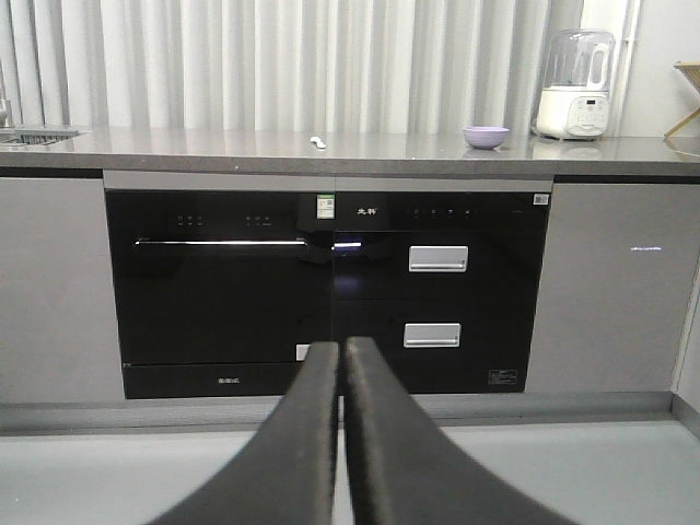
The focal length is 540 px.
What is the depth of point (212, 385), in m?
1.585
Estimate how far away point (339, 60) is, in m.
1.938
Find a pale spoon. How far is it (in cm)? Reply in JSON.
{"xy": [316, 141], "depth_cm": 163.5}
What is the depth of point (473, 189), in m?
1.455
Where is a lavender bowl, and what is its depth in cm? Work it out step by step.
Location: (485, 137)
Opposite edges: (463, 137), (505, 139)
Size in the image = √((505 − 463)² + (139 − 137)²) = 42 px
True size ≈ 11.7 cm
Distance from the camera = focal length × true size / size in the image = 540 × 11.7 / 42 = 150.4 cm
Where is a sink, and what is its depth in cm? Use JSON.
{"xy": [34, 135], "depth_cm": 177.8}
